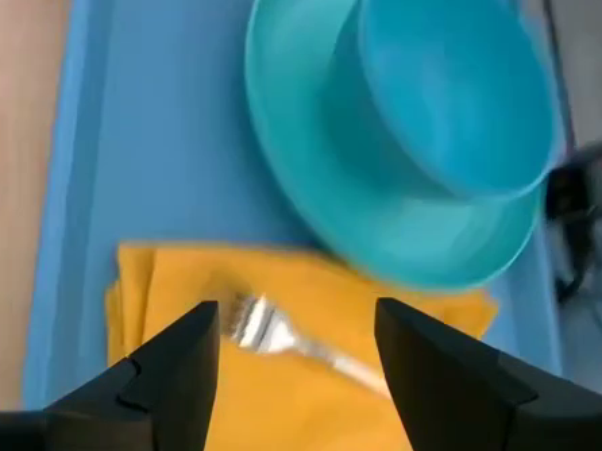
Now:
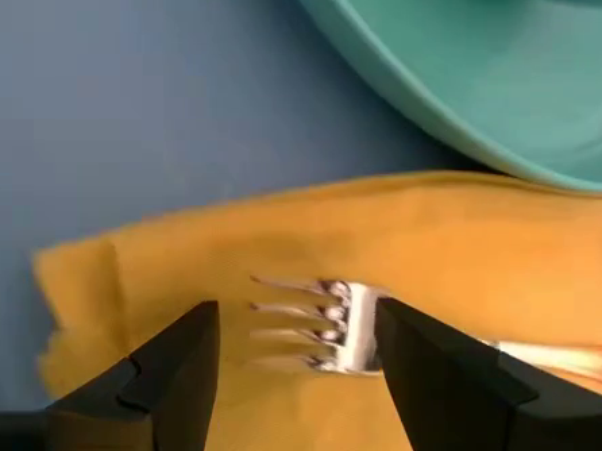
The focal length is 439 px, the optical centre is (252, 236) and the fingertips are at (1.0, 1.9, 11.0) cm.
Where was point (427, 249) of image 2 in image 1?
[307, 296]
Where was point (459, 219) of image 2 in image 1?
[323, 286]
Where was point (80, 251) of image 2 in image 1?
[140, 248]
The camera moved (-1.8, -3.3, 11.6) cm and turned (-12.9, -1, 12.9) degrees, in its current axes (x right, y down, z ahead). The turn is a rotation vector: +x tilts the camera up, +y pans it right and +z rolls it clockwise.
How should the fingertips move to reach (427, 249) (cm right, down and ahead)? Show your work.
Match in image 1: (307, 296)
Lens distortion: small
With the camera's turn undone = (307, 296) rotated by (12.9, 1, -12.9) degrees = (316, 183)
Disparity in x = 316 - 427 = -111 px
Pixels from centre = 316 - 252 = 64 px
Depth = (focal length * move right - pixels from centre * move ahead) / disparity = (439 * (-1.8) - 64 * 11.6) / (-111) = (-790.2 - 742.4) / (-111) = -1532.6 / (-111) = 13.8 cm
Right of the camera = (x - centre x) * depth / focal length = (427 - 252) * 13.8 / 439 = 5.5 cm
Down from the camera = (y - centre y) * depth / focal length = (249 - 236) * 13.8 / 439 = 0.4 cm
Offset = (right, down, depth) - fingertips = (5.5, 0.4, 13.8) - (1.0, 1.9, 11.0) = (4.5, -1.5, 2.8) cm
Between the fingers? no
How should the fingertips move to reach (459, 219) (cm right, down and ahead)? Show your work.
Match in image 1: (323, 286)
Lens distortion: small
With the camera's turn undone = (323, 286) rotated by (12.9, 1, -12.9) degrees = (329, 169)
Disparity in x = 329 - 459 = -130 px
Pixels from centre = 329 - 252 = 77 px
Depth = (focal length * move right - pixels from centre * move ahead) / disparity = (439 * (-1.8) - 77 * 11.6) / (-130) = (-790.2 - 893.2) / (-130) = -1683.4 / (-130) = 12.9 cm
Right of the camera = (x - centre x) * depth / focal length = (459 - 252) * 12.9 / 439 = 6.1 cm
Down from the camera = (y - centre y) * depth / focal length = (219 - 236) * 12.9 / 439 = -0.5 cm
Offset = (right, down, depth) - fingertips = (6.1, -0.5, 12.9) - (1.0, 1.9, 11.0) = (5.1, -2.4, 1.9) cm
Between the fingers? no
